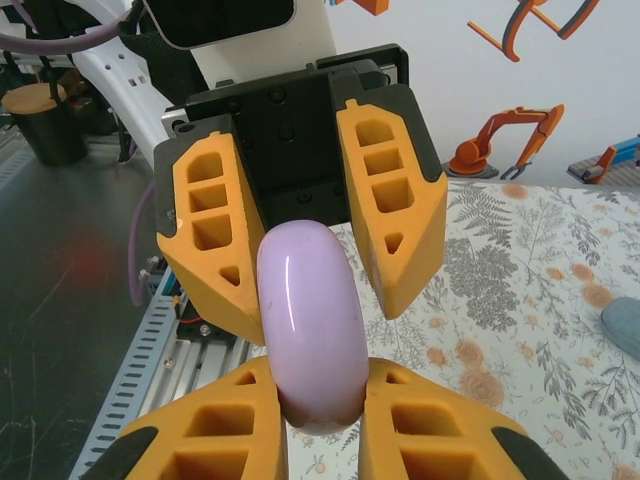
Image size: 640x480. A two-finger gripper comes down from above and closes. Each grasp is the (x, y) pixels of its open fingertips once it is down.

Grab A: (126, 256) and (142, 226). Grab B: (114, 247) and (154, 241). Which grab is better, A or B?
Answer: B

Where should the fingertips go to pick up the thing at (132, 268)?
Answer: [[124, 240], [145, 237]]

